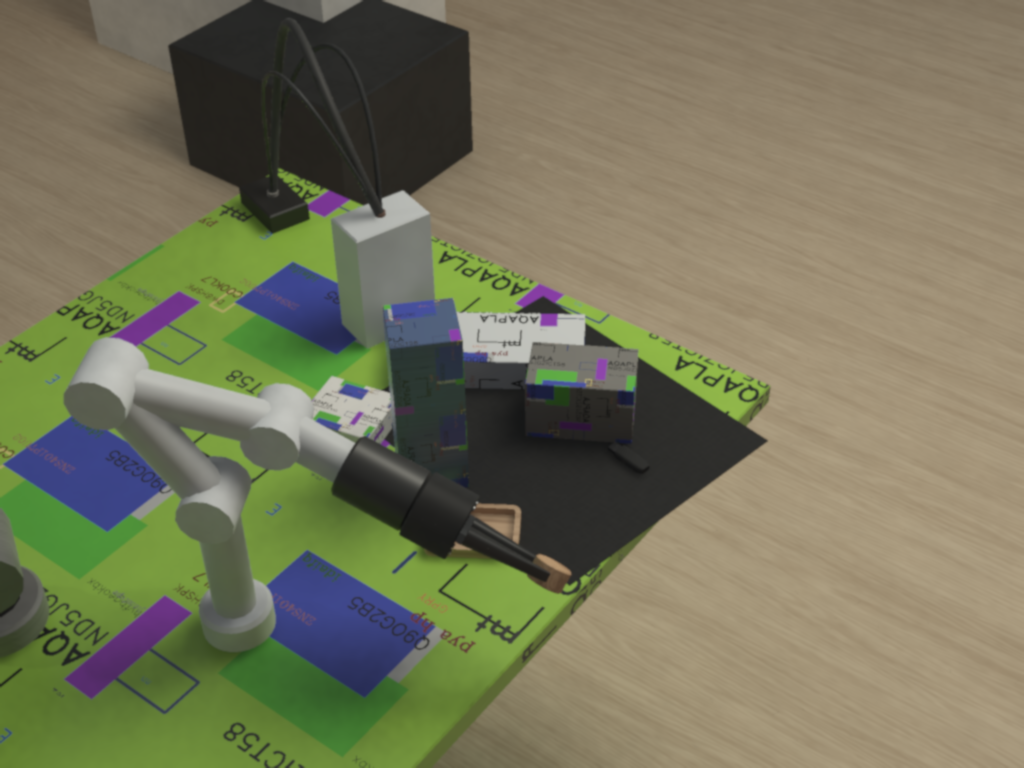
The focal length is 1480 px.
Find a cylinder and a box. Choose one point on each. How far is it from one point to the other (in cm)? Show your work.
Cylinder: pixel (555, 574), depth ≈ 130.5 cm
Box: pixel (581, 392), depth ≈ 157.9 cm
Difference across the image ≈ 16.3 cm
Depth difference = 157.9 - 130.5 = 27.4 cm
Total distance = √(difference across the image² + depth difference²) = √(16.3² + 27.4²) = 31.9 cm
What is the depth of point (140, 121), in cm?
338.6
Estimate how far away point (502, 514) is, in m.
1.538
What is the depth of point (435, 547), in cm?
128.3
